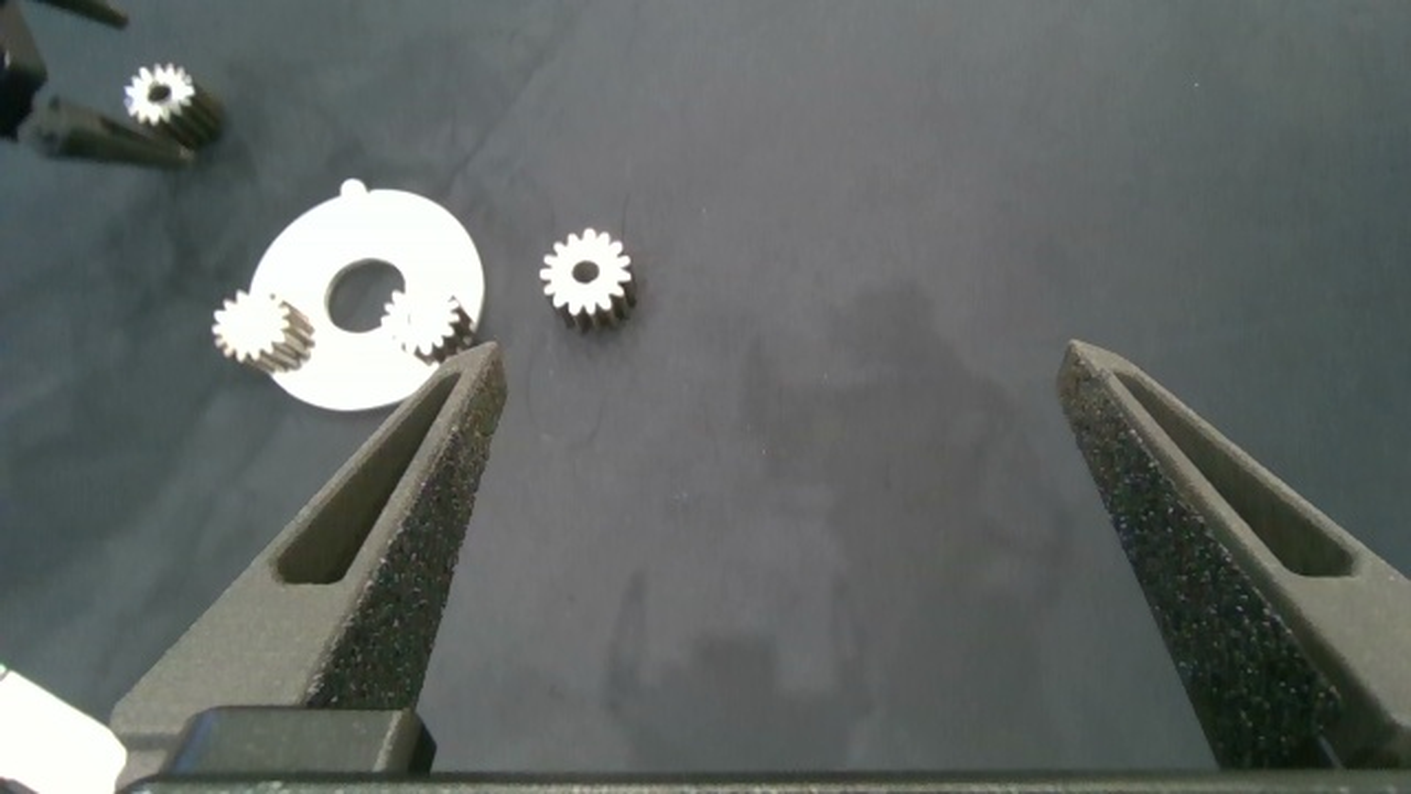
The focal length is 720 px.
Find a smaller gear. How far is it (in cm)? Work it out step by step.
Location: (428, 323)
Edges: (382, 324), (472, 333)
Span in the image = sqrt((472 - 382)^2 + (333 - 324)^2) = 90 px
Physical span: about 4.7 cm
Depth = focal length * physical span / span in the image = 720 * 4.7 / 90 = 37.6 cm
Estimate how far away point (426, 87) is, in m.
0.47
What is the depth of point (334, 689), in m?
0.07
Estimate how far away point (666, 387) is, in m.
0.41
